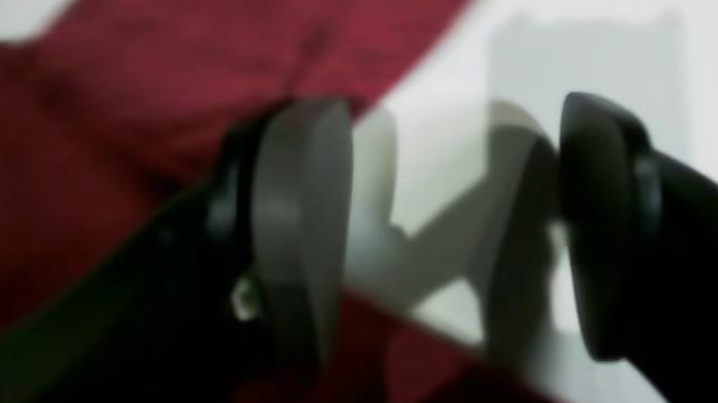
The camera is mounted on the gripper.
Judging by eye, the spot at pixel column 56, row 200 is 0.144 m from the camera.
The spot at pixel column 174, row 65 sits 0.143 m from the camera.
Of the two, the spot at pixel column 325, row 132 and the spot at pixel column 11, row 104, the farther is the spot at pixel column 11, row 104.
As the crow flies, the spot at pixel column 299, row 74 to the spot at pixel column 56, row 200 is 0.058 m.
Going straight from the spot at pixel column 434, row 169 to the spot at pixel column 174, row 65 covers 0.062 m.
As the crow flies, the spot at pixel column 325, row 132 to the spot at pixel column 11, row 104 is 0.089 m.
